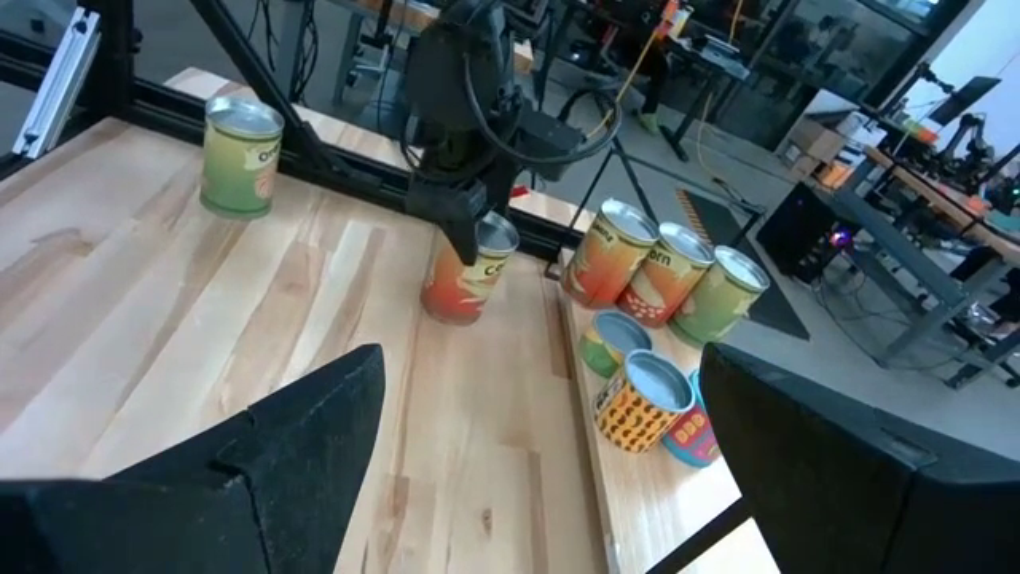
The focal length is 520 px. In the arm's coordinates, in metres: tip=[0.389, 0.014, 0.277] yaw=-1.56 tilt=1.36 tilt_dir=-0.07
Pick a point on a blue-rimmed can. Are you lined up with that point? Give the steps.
Blue-rimmed can: at (689, 440)
Where the gripper would land if lowered vertically: below the image
Offset right in the image ≈ 0.232 m
Offset up in the image ≈ 0.210 m
Image right, in the arm's axes = (cos(yaw), sin(yaw)) = (cos(-1.56), sin(-1.56)) = (0.011, -1.000)
Image up, in the arm's axes = (-sin(yaw), cos(yaw)) = (1.000, 0.011)
Move = offset right * image right + offset up * image up = 0.232 * (0.011, -1.000) + 0.210 * (1.000, 0.011) = (0.213, -0.230) m
Goal = tip + move = (0.389, 0.014) + (0.213, -0.230) = (0.602, -0.216) m
Length of the move = sqrt(0.213^2 + (-0.230)^2) = 0.313 m
Lined up (within 0.02 m)? 0.313 >= 0.02, so no
